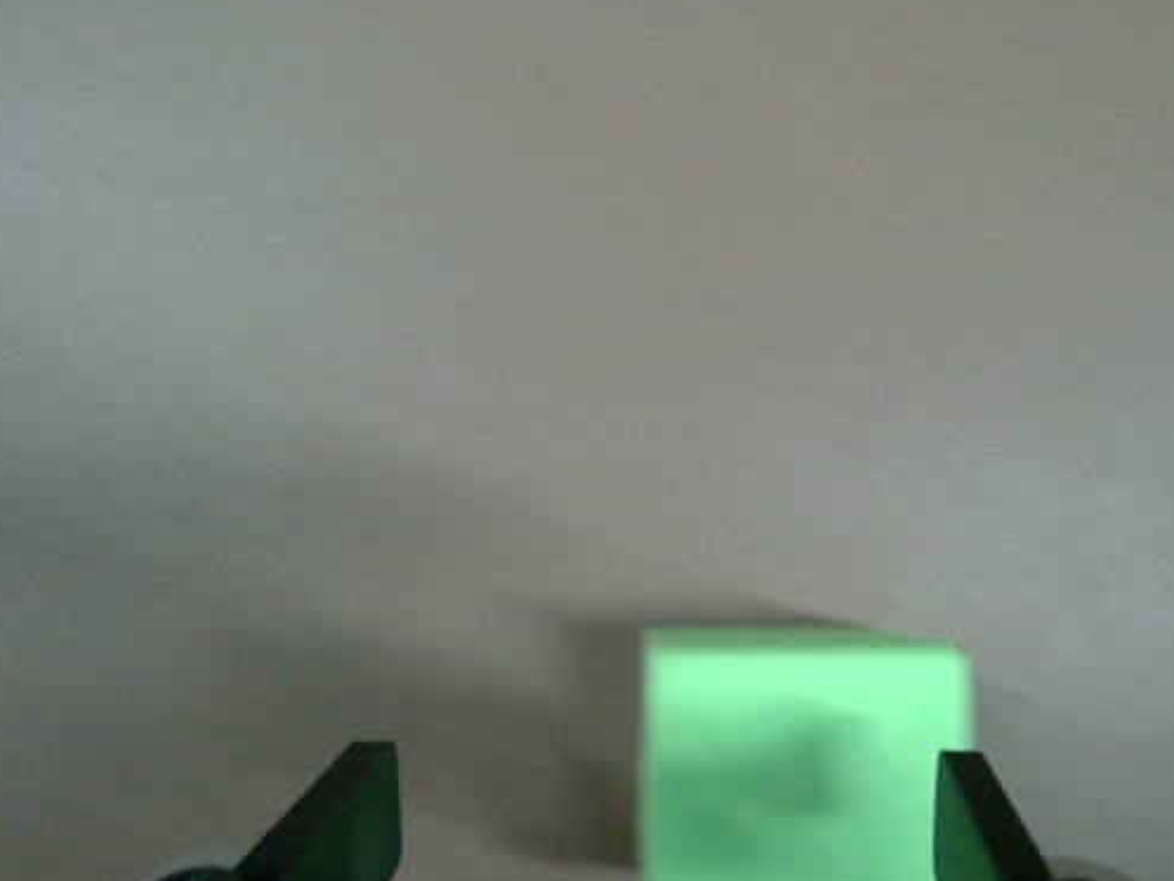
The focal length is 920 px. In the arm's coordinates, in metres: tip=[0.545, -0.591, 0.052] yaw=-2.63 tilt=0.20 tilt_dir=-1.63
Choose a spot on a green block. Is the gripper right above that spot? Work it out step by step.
Green block: at (795, 740)
Spot straight below the gripper: (667, 785)
Error right in the image ≈ 0.025 m
Error up in the image ≈ 0.007 m
Image right, in the arm's axes = (cos(yaw), sin(yaw)) = (cos(-2.63), sin(-2.63)) = (-0.872, -0.490)
Image up, in the arm's axes = (-sin(yaw), cos(yaw)) = (0.490, -0.872)
Move = error right × image right + error up × image up = 0.025 × (-0.872, -0.490) + 0.007 × (0.490, -0.872) = (-0.018, -0.018) m
New position = tip + move = (0.545, -0.591) + (-0.018, -0.018) = (0.527, -0.609) m
Distance to move = √((-0.018)² + (-0.018)²) = 0.025 m
Lined up (within 0.02 m)? 0.025 ≥ 0.02, so no
